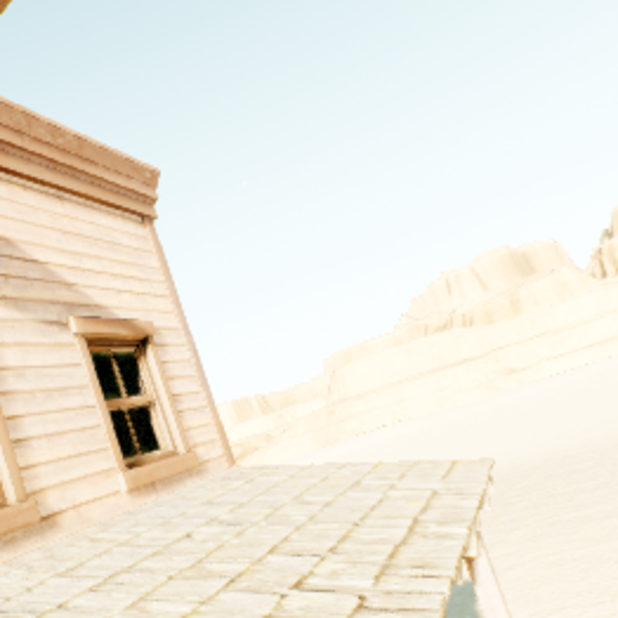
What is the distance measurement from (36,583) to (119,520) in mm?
1470

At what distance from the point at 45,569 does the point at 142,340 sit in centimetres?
303

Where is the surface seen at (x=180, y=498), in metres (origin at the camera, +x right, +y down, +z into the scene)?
(-1.01, 1.46, 5.58)

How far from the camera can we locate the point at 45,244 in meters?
5.55

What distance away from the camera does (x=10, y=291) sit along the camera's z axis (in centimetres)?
489

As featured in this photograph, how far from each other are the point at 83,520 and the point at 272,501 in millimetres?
1326

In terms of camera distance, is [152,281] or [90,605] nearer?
[90,605]

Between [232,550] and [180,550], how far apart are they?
29cm

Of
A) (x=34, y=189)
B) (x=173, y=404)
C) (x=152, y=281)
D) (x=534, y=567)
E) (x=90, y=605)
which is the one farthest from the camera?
(x=534, y=567)

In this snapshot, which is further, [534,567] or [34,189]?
[534,567]

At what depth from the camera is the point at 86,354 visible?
17.8 ft

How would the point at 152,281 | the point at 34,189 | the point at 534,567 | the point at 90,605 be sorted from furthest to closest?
the point at 534,567 > the point at 152,281 > the point at 34,189 > the point at 90,605

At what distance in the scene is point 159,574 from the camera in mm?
3493

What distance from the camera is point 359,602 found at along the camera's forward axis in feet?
9.71

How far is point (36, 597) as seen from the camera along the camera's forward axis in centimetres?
319

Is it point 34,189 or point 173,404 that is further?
point 173,404

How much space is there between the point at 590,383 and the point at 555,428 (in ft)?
88.3

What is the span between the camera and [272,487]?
5858mm

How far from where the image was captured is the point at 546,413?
165 ft

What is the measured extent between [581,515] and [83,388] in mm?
16610

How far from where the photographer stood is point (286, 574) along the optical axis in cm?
340

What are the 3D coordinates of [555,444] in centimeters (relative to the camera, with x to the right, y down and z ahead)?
(1005, 589, 3382)

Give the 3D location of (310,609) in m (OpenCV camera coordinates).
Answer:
(-0.02, 1.17, 2.89)
